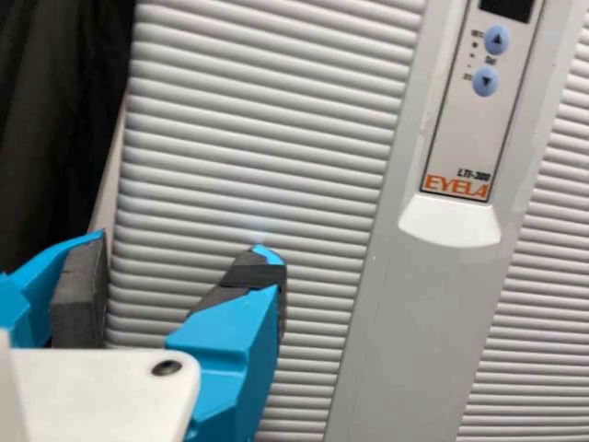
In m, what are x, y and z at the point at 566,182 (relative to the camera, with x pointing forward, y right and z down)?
(0.222, 0.147, -0.019)

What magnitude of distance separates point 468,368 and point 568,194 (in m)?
0.11

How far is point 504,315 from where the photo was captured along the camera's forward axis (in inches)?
9.24

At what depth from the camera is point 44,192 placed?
0.77 metres

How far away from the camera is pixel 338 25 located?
0.18 meters

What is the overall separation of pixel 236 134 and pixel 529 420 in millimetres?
251

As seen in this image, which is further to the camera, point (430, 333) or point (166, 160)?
point (430, 333)

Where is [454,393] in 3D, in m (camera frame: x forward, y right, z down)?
(0.238, 0.093, 0.100)

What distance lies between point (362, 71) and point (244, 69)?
53 mm

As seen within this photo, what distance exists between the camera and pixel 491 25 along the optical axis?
19.5 cm

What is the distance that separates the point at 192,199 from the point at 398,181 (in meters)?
0.10

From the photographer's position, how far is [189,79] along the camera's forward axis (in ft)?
0.57

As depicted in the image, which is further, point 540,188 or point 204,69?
point 540,188

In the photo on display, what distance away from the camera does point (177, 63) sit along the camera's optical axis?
6.82 inches

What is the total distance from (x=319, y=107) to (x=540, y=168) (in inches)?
4.86

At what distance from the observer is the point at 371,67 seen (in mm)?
187

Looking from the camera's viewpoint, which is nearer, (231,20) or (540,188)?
(231,20)

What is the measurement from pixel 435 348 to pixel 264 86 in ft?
0.54

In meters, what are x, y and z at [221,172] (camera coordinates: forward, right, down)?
(0.187, -0.032, -0.021)

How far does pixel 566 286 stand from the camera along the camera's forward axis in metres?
0.24

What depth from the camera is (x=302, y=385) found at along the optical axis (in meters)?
0.22
